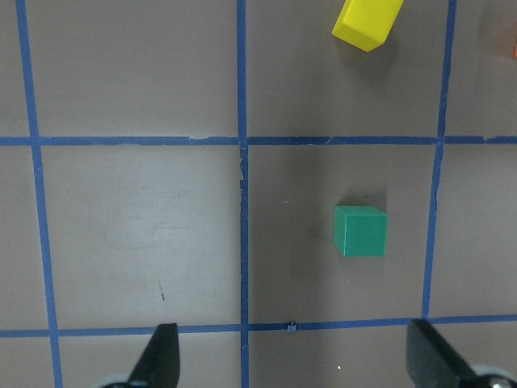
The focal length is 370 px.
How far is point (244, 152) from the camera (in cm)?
44.4
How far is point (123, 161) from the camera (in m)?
0.44
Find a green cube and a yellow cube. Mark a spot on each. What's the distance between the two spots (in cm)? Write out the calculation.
Green cube: at (359, 225), depth ≈ 41.7 cm
Yellow cube: at (365, 22), depth ≈ 38.0 cm
Gap across the image ≈ 21.0 cm
Depth gap = 41.7 - 38.0 = 3.7 cm
Total distance = √(gap across the image² + depth gap²) = √(21.0² + 3.7²) = 21.3 cm
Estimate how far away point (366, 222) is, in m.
0.42
